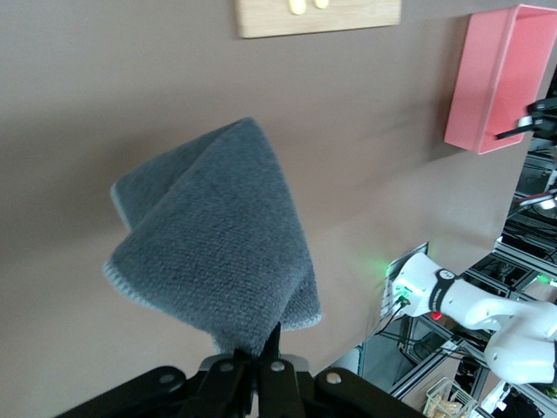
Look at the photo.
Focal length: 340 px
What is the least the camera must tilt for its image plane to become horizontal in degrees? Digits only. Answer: 43
